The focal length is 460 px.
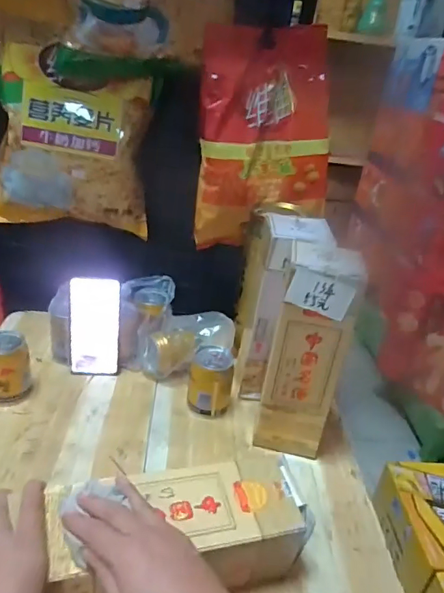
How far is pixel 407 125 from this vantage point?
1765 mm

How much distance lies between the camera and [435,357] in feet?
4.488

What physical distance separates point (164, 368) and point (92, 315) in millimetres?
138

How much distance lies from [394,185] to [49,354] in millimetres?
1610

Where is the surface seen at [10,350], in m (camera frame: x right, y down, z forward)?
(-0.297, 0.076, 0.640)

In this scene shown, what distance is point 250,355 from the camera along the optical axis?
68.6 cm

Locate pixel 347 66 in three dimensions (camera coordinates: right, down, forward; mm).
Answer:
(595, -1089, 2170)

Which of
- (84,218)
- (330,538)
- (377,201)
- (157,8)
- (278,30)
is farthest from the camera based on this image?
(377,201)

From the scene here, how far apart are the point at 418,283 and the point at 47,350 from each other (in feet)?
3.602

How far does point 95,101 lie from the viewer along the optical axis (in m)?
0.727

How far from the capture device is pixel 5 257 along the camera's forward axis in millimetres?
864

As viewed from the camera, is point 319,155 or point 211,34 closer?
point 211,34

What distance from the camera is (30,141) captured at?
0.736 metres

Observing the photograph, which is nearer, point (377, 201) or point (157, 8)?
point (157, 8)

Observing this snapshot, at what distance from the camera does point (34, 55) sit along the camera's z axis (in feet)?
2.294

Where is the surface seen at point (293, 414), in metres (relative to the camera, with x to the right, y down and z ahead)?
(0.095, 0.157, 0.606)

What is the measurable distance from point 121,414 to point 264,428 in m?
0.209

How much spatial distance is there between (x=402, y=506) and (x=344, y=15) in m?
1.918

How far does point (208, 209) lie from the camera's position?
0.793 m

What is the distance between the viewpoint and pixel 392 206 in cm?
190.2

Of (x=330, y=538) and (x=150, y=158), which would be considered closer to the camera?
(x=330, y=538)

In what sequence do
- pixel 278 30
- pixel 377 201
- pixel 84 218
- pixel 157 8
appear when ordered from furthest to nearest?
pixel 377 201
pixel 84 218
pixel 278 30
pixel 157 8

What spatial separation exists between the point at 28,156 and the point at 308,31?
0.494 m
